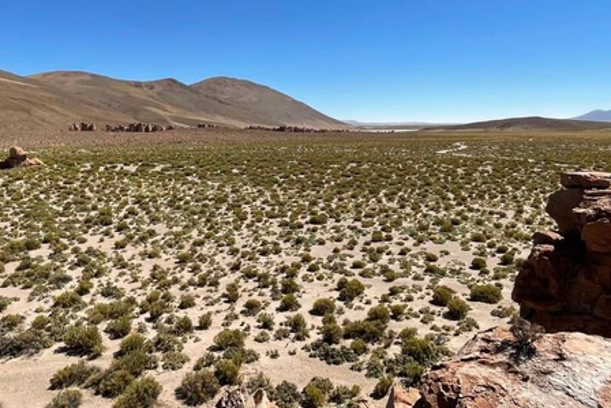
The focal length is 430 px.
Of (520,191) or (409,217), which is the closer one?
(409,217)

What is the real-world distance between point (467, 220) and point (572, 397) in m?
21.5

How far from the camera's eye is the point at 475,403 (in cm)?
447

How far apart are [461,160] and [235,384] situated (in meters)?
48.1

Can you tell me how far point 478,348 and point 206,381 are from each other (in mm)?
6593

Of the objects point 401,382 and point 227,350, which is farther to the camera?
point 227,350

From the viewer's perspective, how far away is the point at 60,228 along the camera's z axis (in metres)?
22.2

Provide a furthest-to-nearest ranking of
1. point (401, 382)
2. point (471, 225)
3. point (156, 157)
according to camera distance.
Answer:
point (156, 157), point (471, 225), point (401, 382)

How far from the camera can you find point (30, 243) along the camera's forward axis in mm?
19401

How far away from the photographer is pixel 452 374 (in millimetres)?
4964

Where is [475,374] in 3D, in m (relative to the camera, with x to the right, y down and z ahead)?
(1.81, 1.77, 4.83)

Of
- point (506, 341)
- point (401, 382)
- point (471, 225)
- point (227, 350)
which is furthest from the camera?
point (471, 225)

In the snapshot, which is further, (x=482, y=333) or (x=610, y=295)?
(x=610, y=295)

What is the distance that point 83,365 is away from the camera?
1073cm

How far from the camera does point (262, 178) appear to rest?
39.3 metres

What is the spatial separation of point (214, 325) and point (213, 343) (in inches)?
42.6

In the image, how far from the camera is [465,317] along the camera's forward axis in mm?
13413

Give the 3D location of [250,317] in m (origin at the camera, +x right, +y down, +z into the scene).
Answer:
(-1.68, 3.37, 13.80)

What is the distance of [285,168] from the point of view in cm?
4573

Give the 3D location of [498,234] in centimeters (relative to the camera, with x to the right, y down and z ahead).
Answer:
(986, 140, 2227)

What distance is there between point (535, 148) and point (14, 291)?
258 feet

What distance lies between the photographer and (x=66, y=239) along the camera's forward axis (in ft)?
67.6

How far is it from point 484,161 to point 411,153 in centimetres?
1505
